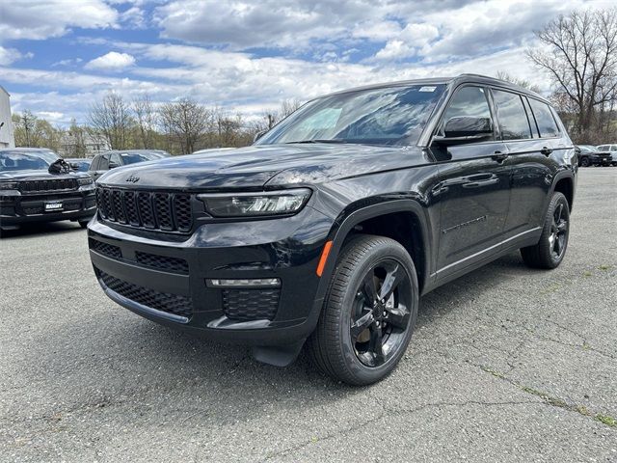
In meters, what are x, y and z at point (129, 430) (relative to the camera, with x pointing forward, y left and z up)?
(2.22, 0.88, -0.98)

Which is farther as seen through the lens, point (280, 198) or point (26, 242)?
point (26, 242)

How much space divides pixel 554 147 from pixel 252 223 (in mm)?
3822

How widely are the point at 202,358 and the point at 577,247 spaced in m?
5.29

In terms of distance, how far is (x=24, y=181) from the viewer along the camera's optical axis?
773 cm

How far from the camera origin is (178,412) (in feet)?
7.78

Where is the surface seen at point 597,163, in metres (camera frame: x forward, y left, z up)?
(33.28, -21.22, 4.99)

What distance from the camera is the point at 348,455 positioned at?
2.02 meters

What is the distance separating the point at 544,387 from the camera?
99.7 inches

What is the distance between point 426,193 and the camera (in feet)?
9.25

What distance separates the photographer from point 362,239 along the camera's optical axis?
2.52m

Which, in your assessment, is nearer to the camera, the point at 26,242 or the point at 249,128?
the point at 26,242

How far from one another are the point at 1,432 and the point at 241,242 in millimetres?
1531

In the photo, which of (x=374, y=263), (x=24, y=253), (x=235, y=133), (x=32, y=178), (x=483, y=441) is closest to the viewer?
(x=483, y=441)

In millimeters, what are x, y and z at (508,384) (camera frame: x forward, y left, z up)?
(2574, -1137, -868)

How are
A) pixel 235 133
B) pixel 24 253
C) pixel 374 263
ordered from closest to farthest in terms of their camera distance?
pixel 374 263 < pixel 24 253 < pixel 235 133

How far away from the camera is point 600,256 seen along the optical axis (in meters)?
5.47

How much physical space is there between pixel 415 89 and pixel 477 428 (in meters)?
2.35

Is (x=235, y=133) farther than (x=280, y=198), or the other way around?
(x=235, y=133)

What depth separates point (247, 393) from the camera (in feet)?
8.33

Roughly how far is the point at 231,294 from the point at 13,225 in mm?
7397

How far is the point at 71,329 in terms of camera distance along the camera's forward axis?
3.52m

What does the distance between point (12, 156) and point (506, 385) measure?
9460 mm
